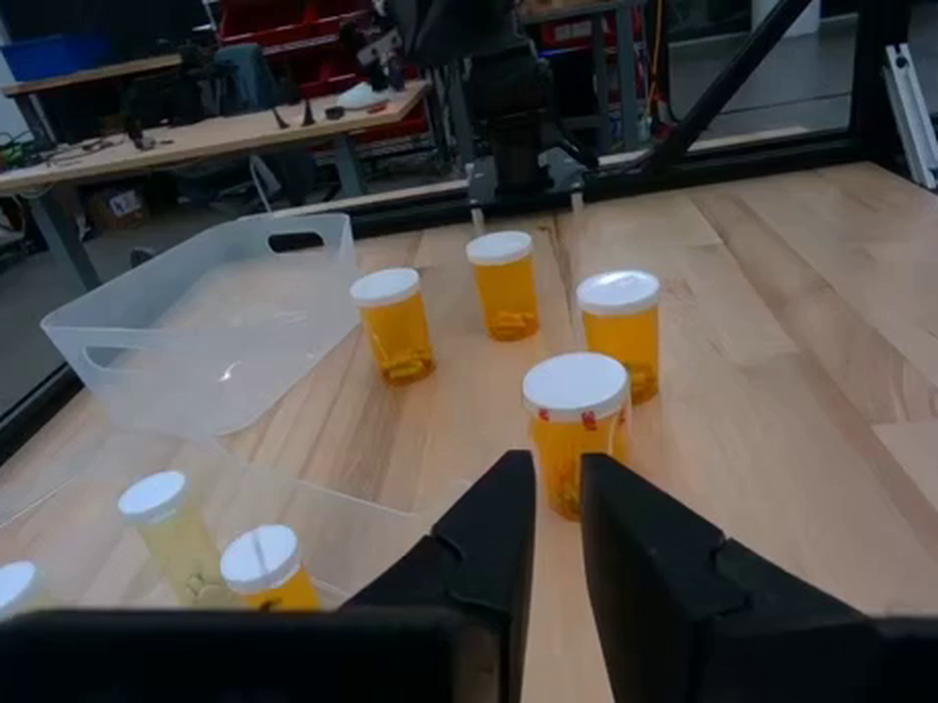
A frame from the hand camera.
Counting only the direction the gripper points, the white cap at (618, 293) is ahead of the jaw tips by 26 centimetres.
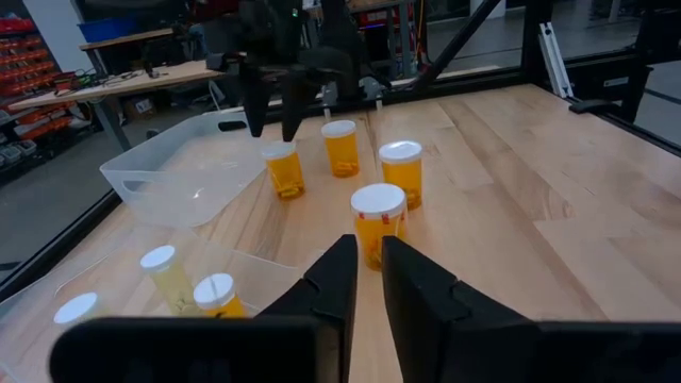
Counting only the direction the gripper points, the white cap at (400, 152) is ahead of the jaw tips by 26 centimetres.
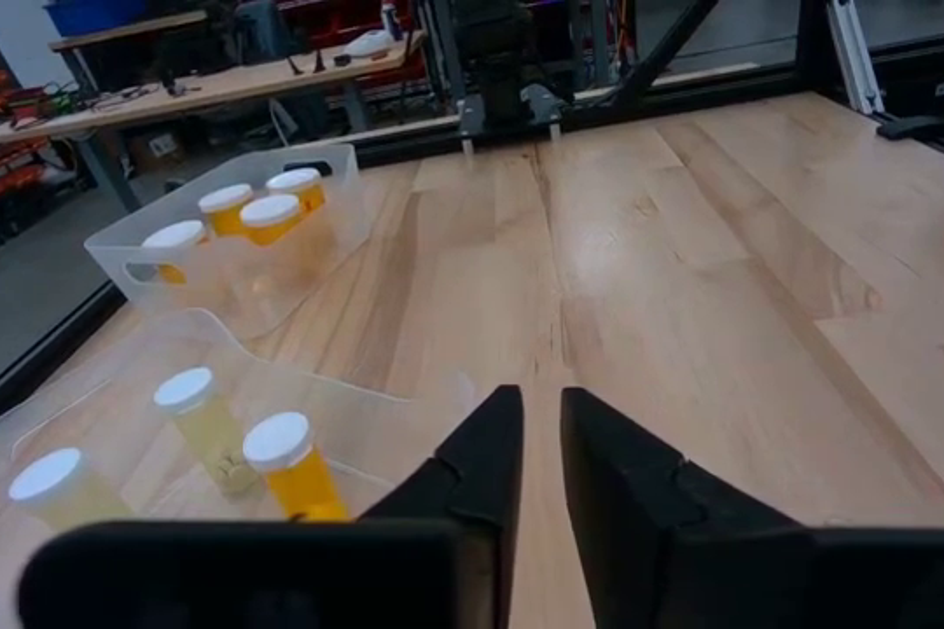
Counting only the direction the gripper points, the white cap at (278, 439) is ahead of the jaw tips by 9 centimetres.
